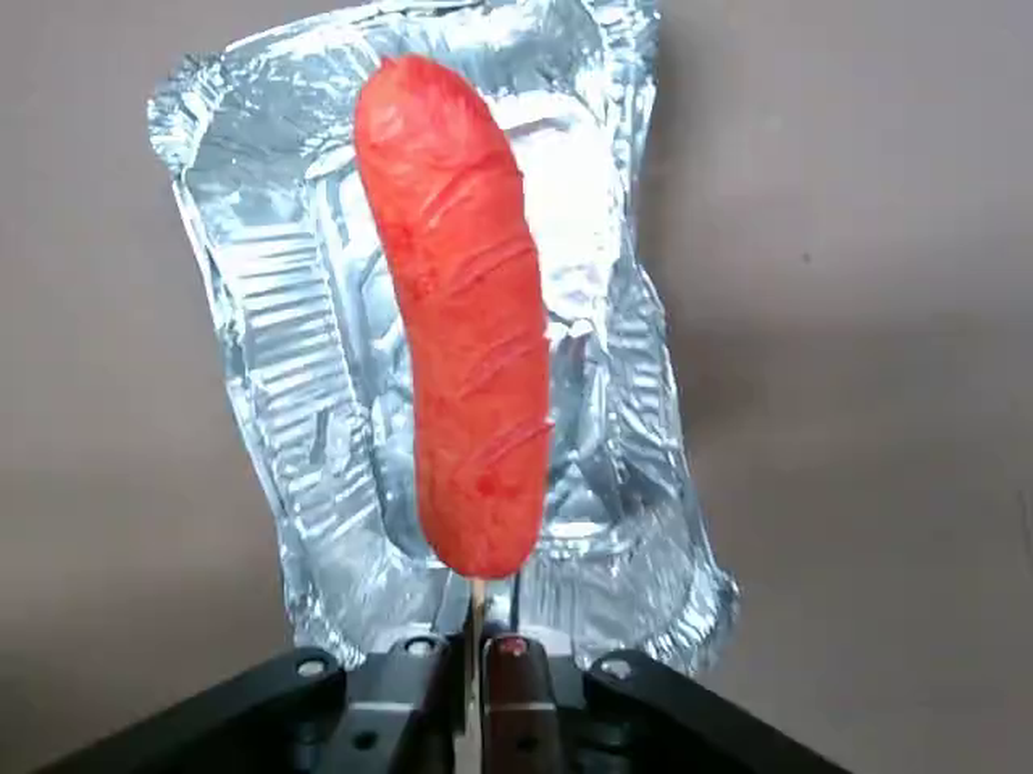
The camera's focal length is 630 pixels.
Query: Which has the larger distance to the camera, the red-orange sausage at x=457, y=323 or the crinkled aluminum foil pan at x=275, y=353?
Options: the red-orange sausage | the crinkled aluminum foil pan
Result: the crinkled aluminum foil pan
